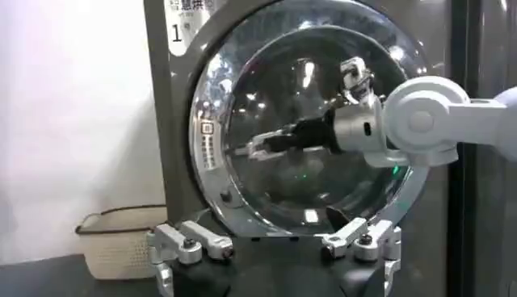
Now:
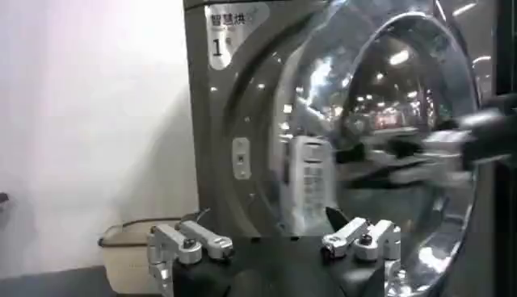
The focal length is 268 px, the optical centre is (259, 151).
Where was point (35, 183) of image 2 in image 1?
[8, 173]
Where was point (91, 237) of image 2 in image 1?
[69, 225]
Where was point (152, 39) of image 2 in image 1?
[125, 23]
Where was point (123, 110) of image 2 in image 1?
[97, 98]
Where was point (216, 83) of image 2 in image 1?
[176, 69]
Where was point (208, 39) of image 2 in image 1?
[167, 25]
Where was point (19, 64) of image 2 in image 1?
out of view
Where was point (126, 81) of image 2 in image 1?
[99, 68]
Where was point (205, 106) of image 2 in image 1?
[166, 92]
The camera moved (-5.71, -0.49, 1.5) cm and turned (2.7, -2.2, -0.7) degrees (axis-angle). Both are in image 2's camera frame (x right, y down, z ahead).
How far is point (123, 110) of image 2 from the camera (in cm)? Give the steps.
In image 1: (97, 98)
Lens distortion: small
Corrected for the turn = (97, 98) rotated by (-2.7, 2.2, 0.7) degrees = (113, 110)
Disparity in x = 113 - 123 = -10 px
Pixels from centre = 113 - 259 = -146 px
Depth = (focal length * move right - pixels from centre * move ahead) / disparity = (268 * (-5.71) - (-146) * 1.5) / (-10) = (-1530.28 - (-219)) / (-10) = -1311.28 / (-10) = 131.1 cm
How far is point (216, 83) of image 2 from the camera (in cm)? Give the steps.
In image 1: (176, 69)
Lens distortion: small
Corrected for the turn = (176, 69) rotated by (-2.7, 2.2, 0.7) degrees = (189, 83)
Disparity in x = 189 - 216 = -27 px
Pixels from centre = 189 - 259 = -70 px
Depth = (focal length * move right - pixels from centre * move ahead) / disparity = (268 * (-5.71) - (-70) * 1.5) / (-27) = (-1530.28 - (-105)) / (-27) = -1425.28 / (-27) = 52.8 cm
